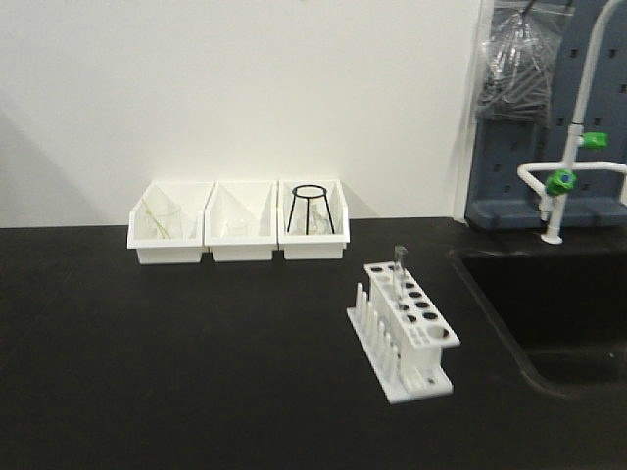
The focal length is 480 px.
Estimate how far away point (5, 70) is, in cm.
108.9
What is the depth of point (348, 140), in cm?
121.2
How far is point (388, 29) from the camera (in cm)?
111.5
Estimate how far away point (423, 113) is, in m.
1.195
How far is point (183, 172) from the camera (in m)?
1.218
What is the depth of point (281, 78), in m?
1.142
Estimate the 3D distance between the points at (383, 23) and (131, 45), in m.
0.578
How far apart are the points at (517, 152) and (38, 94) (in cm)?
117.3
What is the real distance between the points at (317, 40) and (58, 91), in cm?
61.6
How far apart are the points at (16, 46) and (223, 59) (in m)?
0.456
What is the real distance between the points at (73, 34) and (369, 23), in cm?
66.8
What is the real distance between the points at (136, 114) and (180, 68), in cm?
15.9
